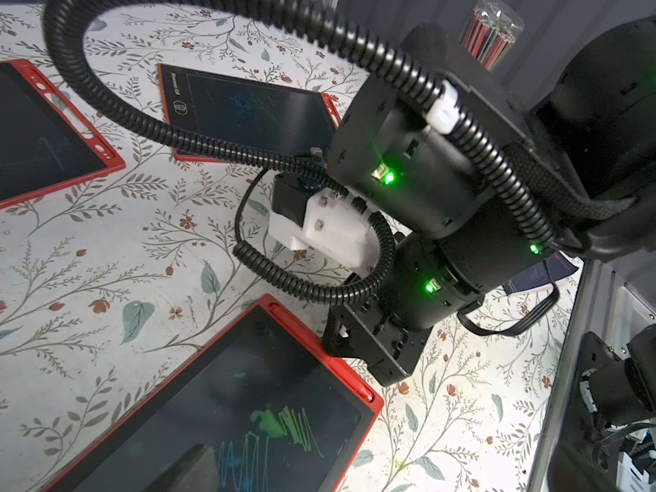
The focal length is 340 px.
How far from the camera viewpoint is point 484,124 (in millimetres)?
116

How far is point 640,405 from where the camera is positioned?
310mm

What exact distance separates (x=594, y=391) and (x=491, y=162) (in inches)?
15.93

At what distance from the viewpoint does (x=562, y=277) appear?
0.459 metres

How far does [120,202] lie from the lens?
33.4 centimetres

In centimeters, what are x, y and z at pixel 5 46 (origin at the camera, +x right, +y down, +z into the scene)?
(-30.3, -17.7, 39.0)

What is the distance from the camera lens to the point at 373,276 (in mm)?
192

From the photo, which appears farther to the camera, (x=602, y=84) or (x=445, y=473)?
(x=445, y=473)

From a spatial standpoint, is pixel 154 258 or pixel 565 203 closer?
pixel 565 203

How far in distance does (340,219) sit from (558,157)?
131mm

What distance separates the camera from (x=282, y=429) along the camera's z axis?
0.862 ft

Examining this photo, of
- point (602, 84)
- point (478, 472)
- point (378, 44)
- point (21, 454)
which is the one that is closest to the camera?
point (378, 44)

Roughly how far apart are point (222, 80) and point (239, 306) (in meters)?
0.295

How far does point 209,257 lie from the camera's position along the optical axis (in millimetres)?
331

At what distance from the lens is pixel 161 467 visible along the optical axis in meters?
0.232

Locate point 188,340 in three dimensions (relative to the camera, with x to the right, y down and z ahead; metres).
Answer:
(-0.106, 0.071, 0.284)

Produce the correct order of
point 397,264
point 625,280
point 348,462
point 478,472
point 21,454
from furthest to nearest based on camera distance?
point 625,280 → point 478,472 → point 348,462 → point 21,454 → point 397,264

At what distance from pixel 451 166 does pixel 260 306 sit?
23.0 cm

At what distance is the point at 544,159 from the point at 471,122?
0.035m

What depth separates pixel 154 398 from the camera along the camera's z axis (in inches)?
9.98

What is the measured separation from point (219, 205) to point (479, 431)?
0.334 meters

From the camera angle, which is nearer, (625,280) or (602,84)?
(602,84)

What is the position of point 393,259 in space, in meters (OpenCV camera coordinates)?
(0.040, 0.008, 0.199)
